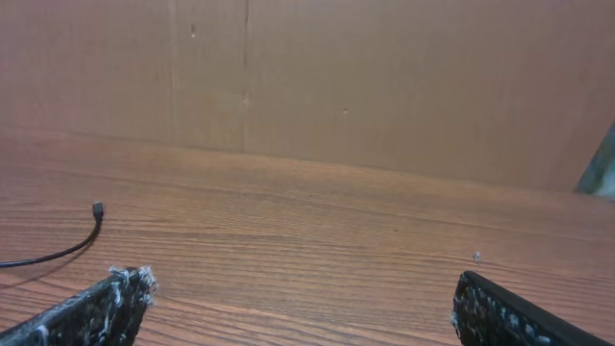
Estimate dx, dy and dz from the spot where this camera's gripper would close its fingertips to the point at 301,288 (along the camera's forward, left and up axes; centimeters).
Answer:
(23.6, 0.3, -9.0)

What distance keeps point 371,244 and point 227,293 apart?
0.192 m

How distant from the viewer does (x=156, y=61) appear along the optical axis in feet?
1.922

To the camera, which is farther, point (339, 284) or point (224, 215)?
point (224, 215)

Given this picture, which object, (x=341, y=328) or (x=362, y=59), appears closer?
(x=341, y=328)

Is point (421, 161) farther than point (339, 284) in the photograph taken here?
Yes

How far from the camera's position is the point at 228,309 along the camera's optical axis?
299mm

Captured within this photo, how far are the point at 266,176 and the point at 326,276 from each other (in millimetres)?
250

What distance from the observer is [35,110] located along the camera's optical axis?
64.9 centimetres

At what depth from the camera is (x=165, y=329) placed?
0.902 ft

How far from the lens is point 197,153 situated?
0.621 meters

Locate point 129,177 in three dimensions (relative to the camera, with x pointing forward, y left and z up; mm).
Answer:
(510, 288, -9)

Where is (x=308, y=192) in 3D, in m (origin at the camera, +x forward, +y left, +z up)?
(0.519, -0.007, -0.035)

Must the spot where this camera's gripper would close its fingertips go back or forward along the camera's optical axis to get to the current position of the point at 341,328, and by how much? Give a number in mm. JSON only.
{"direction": "forward", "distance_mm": 198}

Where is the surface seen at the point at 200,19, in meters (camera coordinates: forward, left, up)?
(0.550, 0.185, 0.270)

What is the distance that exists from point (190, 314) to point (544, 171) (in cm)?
67.5

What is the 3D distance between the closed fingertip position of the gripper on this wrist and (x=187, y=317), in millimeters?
243

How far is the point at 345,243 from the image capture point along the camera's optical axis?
0.406 m

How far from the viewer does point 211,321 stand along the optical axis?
0.938ft

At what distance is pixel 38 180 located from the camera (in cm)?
48.0

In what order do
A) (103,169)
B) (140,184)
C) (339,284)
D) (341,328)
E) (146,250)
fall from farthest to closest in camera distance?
(103,169), (140,184), (146,250), (339,284), (341,328)

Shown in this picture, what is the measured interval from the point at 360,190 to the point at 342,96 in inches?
7.09

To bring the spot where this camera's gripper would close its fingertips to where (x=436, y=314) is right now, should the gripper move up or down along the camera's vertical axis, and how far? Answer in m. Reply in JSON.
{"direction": "down", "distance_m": 0.111}

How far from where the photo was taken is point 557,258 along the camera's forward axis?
0.416 m

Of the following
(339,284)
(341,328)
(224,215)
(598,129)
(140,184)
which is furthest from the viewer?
(598,129)

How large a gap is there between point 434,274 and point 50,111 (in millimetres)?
782

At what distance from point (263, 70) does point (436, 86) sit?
1.038ft
